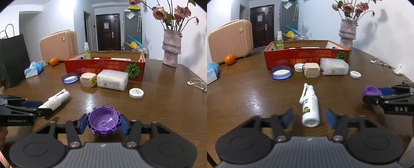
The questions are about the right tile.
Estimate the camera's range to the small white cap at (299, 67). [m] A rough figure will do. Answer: 0.31 m.
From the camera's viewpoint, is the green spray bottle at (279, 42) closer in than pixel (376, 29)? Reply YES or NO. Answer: YES.
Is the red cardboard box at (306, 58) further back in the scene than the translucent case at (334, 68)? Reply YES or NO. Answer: YES.
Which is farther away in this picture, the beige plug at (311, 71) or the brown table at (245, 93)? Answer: The beige plug.
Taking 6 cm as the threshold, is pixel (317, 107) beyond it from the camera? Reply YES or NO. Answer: YES.
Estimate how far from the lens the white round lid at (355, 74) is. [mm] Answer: 303 mm.
